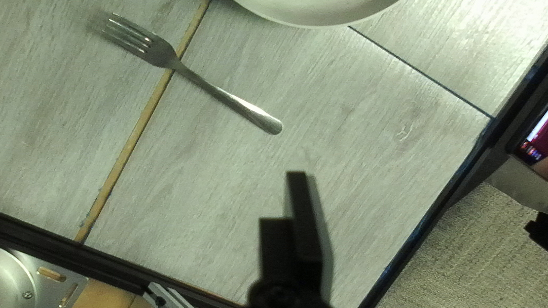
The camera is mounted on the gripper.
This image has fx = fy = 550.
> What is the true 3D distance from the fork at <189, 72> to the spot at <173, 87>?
The spot at <173, 87> lies at a distance from the fork at <189, 72> of about 2.0 cm.
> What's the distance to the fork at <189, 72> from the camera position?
Looking through the camera, the fork at <189, 72> is about 47.7 cm away.
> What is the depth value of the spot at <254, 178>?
The estimated depth of the spot at <254, 178> from the camera is 52.8 cm.
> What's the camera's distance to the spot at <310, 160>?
Seen from the camera, the spot at <310, 160> lies at a depth of 53.6 cm.
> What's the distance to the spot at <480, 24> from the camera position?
The spot at <480, 24> has a depth from the camera of 52.9 cm.
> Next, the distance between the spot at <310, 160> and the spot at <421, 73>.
The spot at <310, 160> and the spot at <421, 73> sit about 13.2 cm from each other.
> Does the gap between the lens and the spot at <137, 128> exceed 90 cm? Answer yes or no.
no
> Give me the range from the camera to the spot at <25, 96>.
The depth of the spot at <25, 96> is 45.3 cm.
